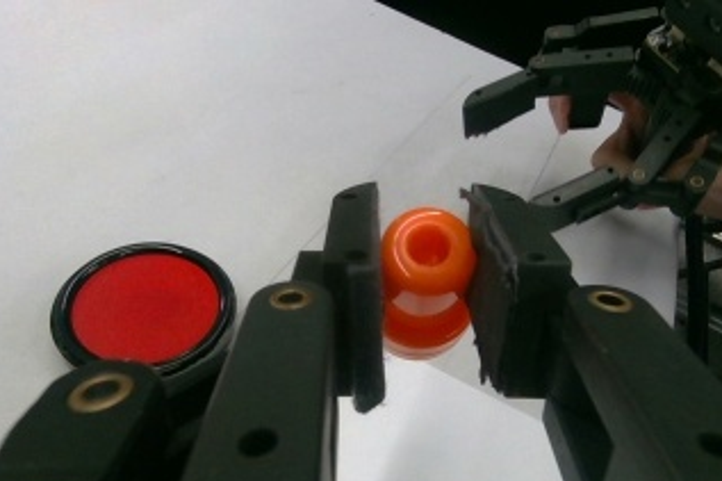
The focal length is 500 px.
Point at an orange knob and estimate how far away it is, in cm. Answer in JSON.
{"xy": [427, 247], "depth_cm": 10.7}
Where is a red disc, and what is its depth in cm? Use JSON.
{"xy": [146, 304], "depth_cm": 20.1}
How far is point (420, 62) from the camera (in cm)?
42.2
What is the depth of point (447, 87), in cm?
40.4
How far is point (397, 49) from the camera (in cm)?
42.8
